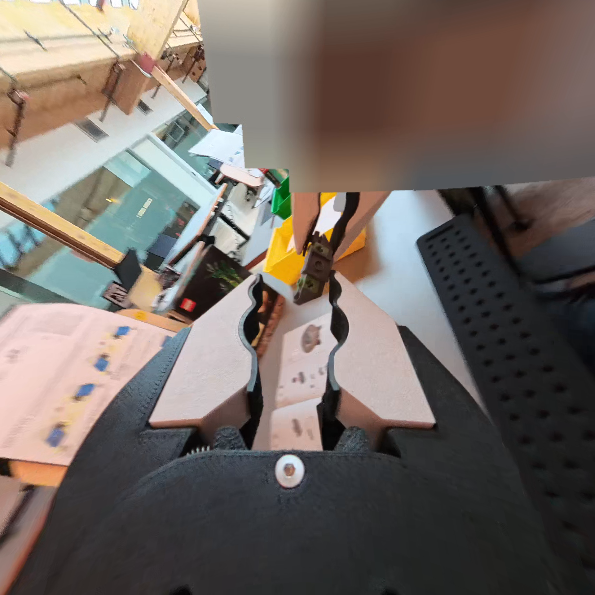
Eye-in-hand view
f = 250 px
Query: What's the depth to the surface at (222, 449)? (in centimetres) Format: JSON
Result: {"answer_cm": 5.6}
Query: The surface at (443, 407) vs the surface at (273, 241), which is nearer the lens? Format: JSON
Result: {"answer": "surface at (443, 407)"}
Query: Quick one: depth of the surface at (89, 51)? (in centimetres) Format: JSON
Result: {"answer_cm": 405.5}
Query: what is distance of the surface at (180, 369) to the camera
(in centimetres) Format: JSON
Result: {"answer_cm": 7.7}
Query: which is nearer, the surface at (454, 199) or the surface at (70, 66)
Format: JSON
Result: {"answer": "surface at (454, 199)"}
